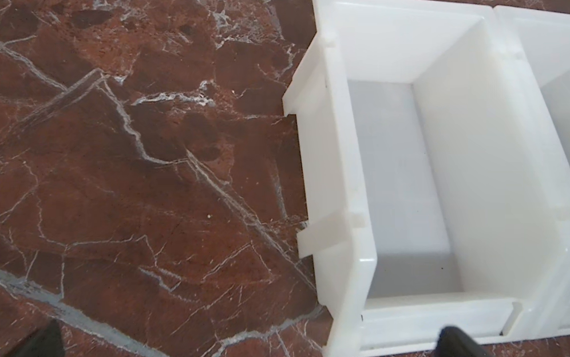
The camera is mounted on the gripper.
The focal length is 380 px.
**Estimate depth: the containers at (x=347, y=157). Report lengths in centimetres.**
18.4 centimeters.

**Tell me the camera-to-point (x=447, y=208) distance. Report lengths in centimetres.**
26.7 centimeters or so.

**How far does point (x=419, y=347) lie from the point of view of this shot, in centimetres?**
About 23.3 centimeters from the camera.

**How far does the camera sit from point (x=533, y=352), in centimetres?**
27.8 centimeters.

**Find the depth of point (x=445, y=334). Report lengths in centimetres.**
About 9.9 centimeters from the camera.

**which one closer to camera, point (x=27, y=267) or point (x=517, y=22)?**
Point (x=27, y=267) is closest.

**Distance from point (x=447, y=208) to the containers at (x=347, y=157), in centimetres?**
Estimated: 11.6 centimeters.

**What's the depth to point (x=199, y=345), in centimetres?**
That's 21.7 centimeters.

